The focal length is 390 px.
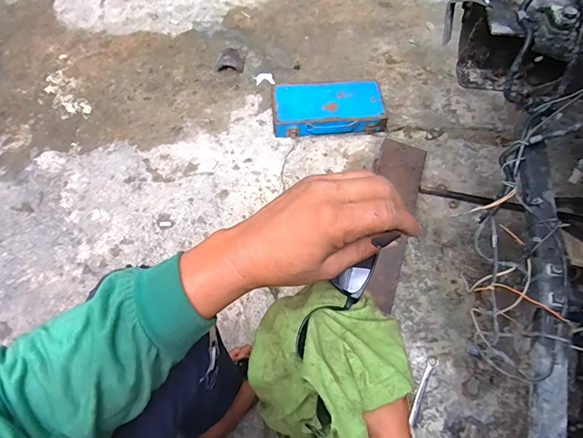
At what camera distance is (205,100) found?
1.163 metres

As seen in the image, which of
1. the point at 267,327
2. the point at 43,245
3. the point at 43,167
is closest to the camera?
the point at 267,327

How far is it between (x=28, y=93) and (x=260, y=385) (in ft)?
3.890

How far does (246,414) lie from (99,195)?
64.0 cm

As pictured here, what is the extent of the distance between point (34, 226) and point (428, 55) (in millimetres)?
1276

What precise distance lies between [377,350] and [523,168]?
45.9 cm

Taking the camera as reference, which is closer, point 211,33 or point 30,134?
point 30,134

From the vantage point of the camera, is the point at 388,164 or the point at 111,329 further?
the point at 388,164

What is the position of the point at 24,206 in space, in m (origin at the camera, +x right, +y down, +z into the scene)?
(-0.670, -0.031, 0.977)

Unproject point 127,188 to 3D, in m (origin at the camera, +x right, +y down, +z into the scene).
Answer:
(-0.422, -0.079, 1.004)

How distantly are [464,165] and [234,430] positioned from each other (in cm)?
84.8

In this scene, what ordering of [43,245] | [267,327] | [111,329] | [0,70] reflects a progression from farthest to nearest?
[0,70], [43,245], [267,327], [111,329]

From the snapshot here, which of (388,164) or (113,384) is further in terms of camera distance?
(388,164)

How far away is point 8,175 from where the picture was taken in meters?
1.013

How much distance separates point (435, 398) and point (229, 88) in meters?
0.978

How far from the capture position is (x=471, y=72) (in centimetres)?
69.0

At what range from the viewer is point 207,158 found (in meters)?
1.055

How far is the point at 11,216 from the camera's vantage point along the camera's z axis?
96.1cm

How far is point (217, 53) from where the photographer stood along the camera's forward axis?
1233mm

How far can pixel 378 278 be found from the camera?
0.814 m

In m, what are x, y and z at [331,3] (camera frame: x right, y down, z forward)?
(0.146, -0.783, 1.418)

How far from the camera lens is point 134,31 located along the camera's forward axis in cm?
130.4

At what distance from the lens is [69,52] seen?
123.5cm
